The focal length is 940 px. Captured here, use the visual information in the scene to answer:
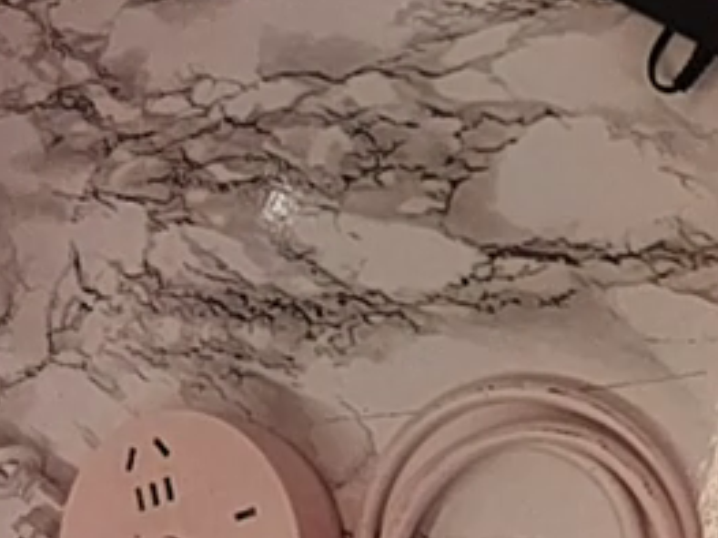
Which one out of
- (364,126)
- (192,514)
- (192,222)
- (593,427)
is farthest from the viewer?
(192,222)

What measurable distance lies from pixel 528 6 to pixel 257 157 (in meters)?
0.116

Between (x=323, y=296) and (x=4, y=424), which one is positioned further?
(x=4, y=424)

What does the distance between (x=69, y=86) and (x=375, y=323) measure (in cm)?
20.2

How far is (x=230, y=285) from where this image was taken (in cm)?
34.8

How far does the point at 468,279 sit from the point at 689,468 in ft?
0.310

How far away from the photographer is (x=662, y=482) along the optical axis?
260 mm

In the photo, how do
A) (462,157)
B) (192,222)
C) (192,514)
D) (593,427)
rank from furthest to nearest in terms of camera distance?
(192,222)
(462,157)
(192,514)
(593,427)

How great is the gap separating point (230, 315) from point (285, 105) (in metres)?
0.083

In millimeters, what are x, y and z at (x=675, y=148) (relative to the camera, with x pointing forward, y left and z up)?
(287, -101, 38)

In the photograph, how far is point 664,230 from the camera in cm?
28.2

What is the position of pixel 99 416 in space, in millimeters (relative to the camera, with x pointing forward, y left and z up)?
(360, 103, -58)

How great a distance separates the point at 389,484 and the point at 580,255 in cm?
9.5

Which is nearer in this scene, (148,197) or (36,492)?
(36,492)

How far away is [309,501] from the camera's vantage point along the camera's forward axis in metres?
0.292

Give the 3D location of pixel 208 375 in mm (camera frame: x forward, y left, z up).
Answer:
(342, 55, -39)

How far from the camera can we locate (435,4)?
0.343 m

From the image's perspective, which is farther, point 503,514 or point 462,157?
point 462,157

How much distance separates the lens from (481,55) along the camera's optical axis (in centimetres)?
32.8

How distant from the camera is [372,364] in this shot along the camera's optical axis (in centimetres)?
31.4

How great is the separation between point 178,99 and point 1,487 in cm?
17.7

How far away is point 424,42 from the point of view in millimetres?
340

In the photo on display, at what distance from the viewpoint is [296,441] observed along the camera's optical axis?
0.320 meters
